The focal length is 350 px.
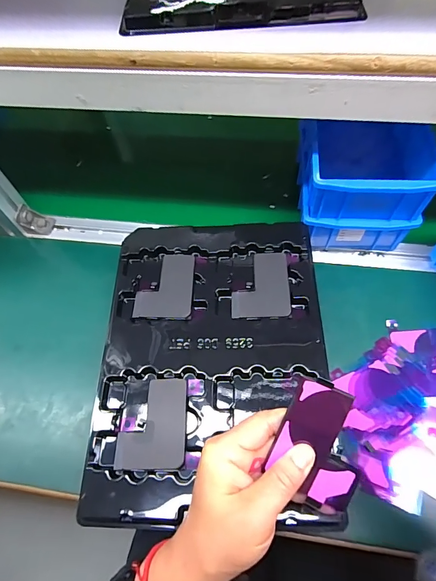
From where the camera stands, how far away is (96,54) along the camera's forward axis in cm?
30.5

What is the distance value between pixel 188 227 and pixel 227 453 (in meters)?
0.247

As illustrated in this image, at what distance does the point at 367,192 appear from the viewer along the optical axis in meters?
0.364

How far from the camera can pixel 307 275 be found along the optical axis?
0.369 meters

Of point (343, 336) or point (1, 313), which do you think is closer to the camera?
point (343, 336)

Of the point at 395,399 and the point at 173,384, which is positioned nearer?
the point at 173,384

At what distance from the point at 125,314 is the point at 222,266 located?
0.380ft

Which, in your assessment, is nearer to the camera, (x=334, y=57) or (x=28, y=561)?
(x=334, y=57)

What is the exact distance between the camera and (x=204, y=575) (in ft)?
0.703

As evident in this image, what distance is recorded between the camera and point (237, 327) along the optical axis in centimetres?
34.5

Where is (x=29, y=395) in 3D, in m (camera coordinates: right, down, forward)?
(-0.207, 0.116, 0.386)

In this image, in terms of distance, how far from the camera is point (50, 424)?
37.5cm

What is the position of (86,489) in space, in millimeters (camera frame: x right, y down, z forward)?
(-108, 164, 287)

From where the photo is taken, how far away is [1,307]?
1.472 feet

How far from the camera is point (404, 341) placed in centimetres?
39.4

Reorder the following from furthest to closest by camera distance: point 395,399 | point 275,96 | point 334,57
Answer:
1. point 395,399
2. point 275,96
3. point 334,57

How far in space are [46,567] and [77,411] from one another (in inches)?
42.35

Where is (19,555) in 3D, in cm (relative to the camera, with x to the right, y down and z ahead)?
(-60.5, 80.8, 106.8)

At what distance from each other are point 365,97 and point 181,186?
68.0 cm

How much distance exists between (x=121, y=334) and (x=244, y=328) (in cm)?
12.3

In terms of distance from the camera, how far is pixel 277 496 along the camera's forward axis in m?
0.216

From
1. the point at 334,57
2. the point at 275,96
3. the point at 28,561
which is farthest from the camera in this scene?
the point at 28,561

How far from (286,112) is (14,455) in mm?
431
